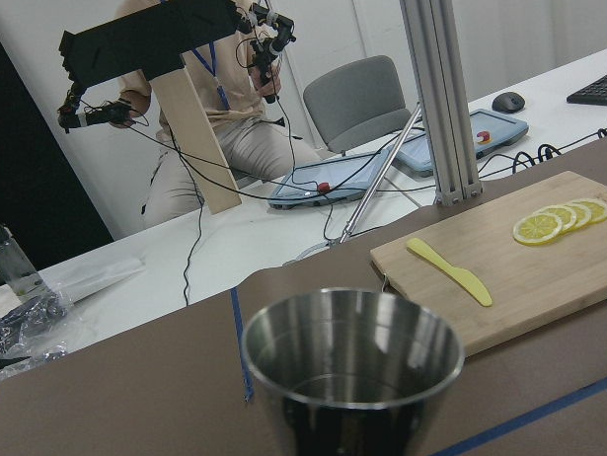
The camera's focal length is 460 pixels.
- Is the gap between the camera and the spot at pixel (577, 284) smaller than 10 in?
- nope
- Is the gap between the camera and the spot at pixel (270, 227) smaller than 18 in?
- nope
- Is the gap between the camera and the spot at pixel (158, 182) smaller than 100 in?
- yep
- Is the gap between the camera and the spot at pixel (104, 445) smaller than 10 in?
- nope
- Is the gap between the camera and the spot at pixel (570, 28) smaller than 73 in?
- nope
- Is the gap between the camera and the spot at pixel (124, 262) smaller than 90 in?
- yep
